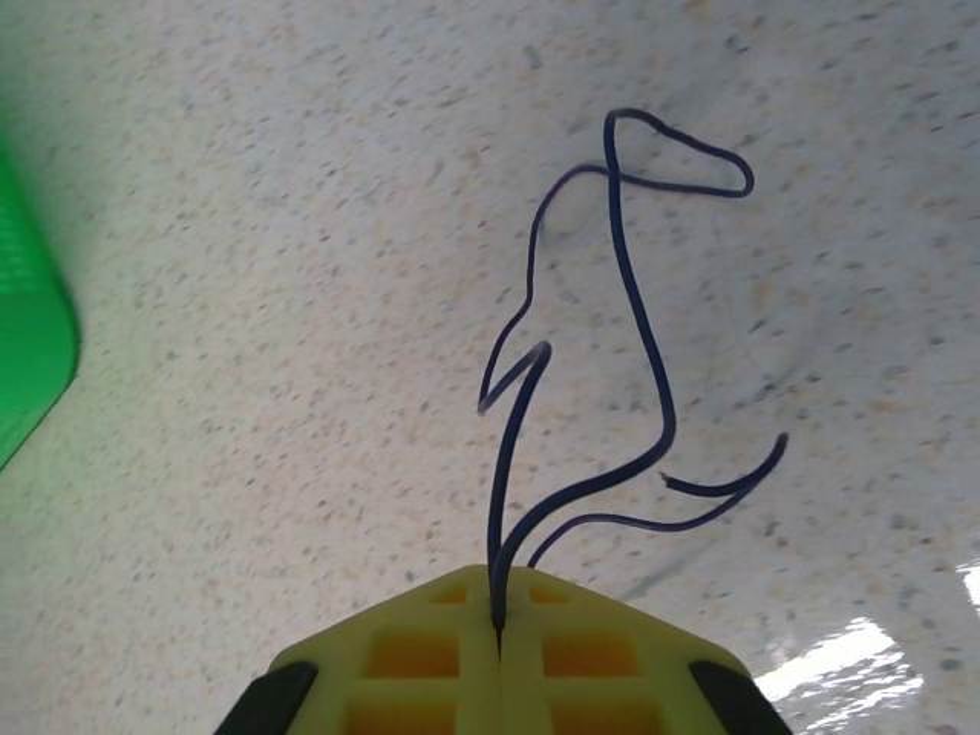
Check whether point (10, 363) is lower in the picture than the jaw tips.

No.

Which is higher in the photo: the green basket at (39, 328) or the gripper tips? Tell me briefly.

The green basket at (39, 328) is higher in the photo.

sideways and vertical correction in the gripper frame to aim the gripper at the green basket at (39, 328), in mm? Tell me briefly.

Move the gripper 205 millimetres left and 27 millimetres down.

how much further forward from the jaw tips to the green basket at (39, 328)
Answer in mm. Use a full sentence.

The axial distance from the jaws to the green basket at (39, 328) is 178 millimetres.

